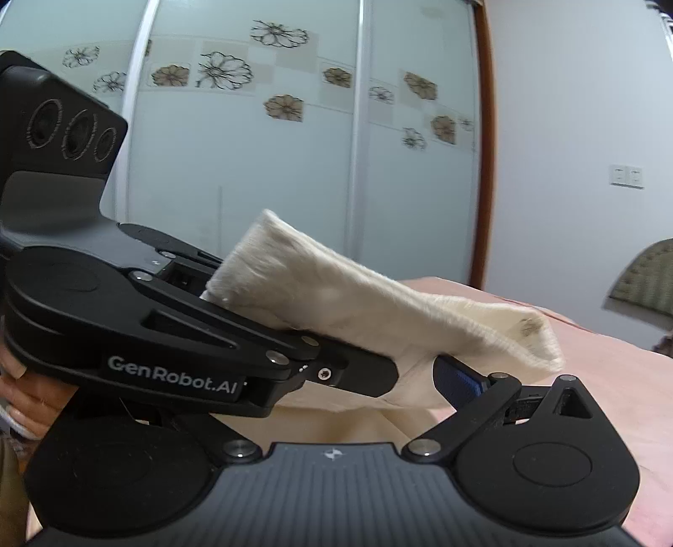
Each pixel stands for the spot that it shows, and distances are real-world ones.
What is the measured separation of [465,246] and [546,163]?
0.631 metres

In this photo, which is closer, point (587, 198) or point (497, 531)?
point (497, 531)

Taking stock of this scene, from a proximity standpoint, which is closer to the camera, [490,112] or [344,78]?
[344,78]

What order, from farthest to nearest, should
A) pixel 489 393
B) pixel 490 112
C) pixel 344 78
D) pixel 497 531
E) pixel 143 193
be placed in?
pixel 490 112 > pixel 344 78 > pixel 143 193 > pixel 489 393 > pixel 497 531

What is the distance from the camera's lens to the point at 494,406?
0.241ft

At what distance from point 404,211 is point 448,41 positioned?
1.018 meters

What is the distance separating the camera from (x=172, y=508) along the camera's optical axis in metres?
0.037

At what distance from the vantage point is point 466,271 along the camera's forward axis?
5.273ft

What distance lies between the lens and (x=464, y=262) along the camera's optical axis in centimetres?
160.0

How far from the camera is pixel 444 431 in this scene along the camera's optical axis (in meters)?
0.065

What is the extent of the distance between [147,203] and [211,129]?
29.9cm

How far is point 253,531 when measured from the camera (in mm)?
36

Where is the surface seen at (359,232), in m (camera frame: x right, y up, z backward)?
(0.085, 0.222, -1.262)

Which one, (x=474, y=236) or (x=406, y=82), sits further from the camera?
(x=474, y=236)

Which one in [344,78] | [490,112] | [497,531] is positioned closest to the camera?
[497,531]

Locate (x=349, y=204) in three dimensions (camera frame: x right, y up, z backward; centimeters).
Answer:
(4.5, 32.4, -121.1)

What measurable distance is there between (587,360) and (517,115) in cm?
141.1

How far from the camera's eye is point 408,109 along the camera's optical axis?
121.8 centimetres

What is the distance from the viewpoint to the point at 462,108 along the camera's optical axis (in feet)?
4.475

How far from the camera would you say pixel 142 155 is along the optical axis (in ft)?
2.432

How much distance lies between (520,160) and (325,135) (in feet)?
3.185

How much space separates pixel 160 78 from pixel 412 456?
1090 mm

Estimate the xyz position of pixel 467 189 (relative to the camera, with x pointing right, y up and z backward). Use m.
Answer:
(0.677, 0.509, -1.505)
